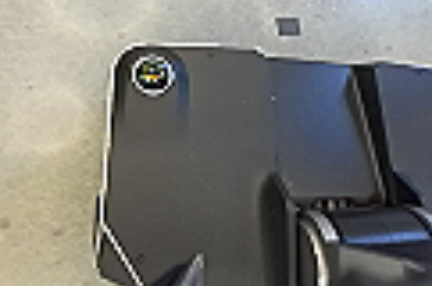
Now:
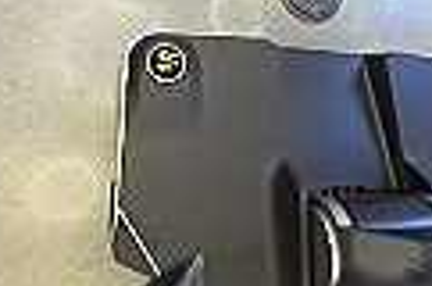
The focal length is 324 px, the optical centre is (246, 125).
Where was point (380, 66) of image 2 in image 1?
[369, 77]
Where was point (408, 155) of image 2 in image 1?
[397, 166]
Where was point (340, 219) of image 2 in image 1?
[326, 233]
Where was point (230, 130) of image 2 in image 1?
[217, 142]
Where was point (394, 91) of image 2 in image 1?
[383, 102]
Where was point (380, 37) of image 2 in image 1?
[370, 45]
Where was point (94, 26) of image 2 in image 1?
[83, 34]
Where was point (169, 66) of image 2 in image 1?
[155, 77]
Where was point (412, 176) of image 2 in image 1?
[400, 187]
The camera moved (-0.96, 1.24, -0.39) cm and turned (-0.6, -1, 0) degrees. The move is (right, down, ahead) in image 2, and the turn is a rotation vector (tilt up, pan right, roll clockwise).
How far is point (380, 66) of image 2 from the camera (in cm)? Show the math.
Match in image 1: (369, 77)
Lens distortion: small
Without the rotation = (369, 77) rotated by (0.6, 1, 0) degrees = (376, 73)
Disparity in y = 73 - 66 = 7 px, too small to triangulate
Estimated depth ≈ 56.2 cm
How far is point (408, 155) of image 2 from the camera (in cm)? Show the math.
Match in image 1: (397, 166)
Lens distortion: small
Without the rotation = (397, 166) rotated by (0.6, 1, 0) degrees = (404, 163)
Disparity in y = 163 - 155 = 8 px, too small to triangulate
Estimated depth ≈ 51.5 cm
